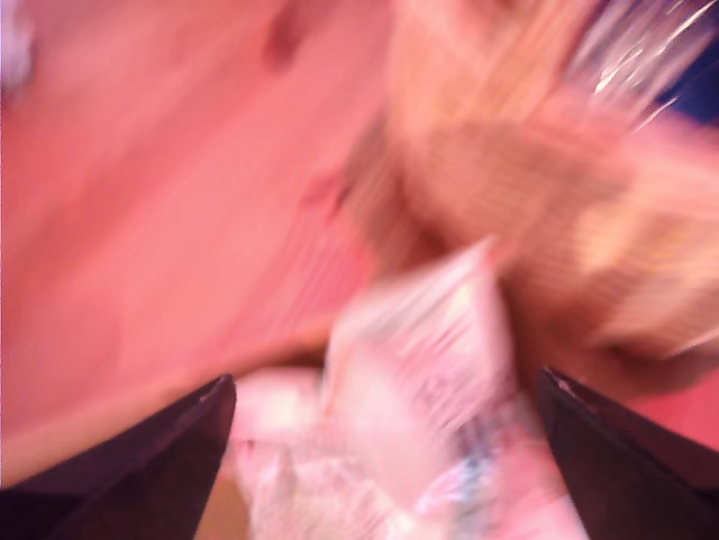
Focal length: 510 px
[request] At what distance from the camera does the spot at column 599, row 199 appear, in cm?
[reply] 16.1
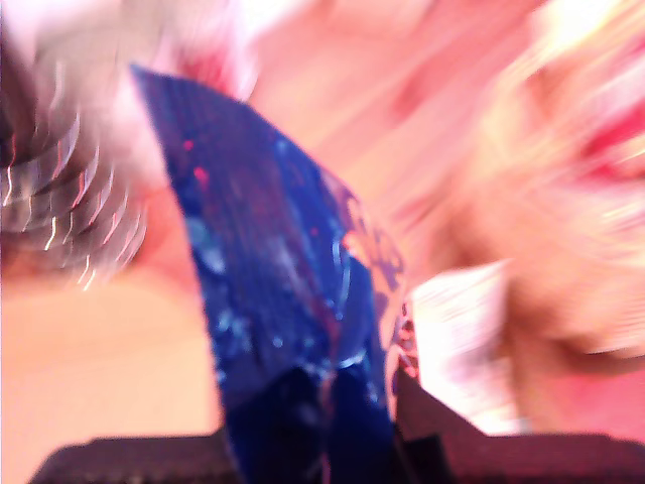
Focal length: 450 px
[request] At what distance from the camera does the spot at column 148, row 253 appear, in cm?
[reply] 39.8
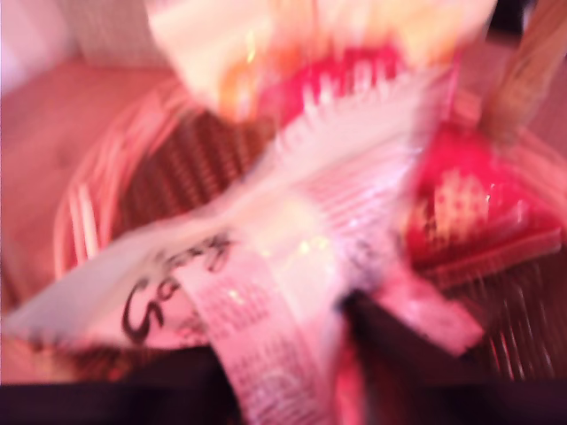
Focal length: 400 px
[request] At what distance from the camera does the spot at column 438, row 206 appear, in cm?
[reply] 13.0
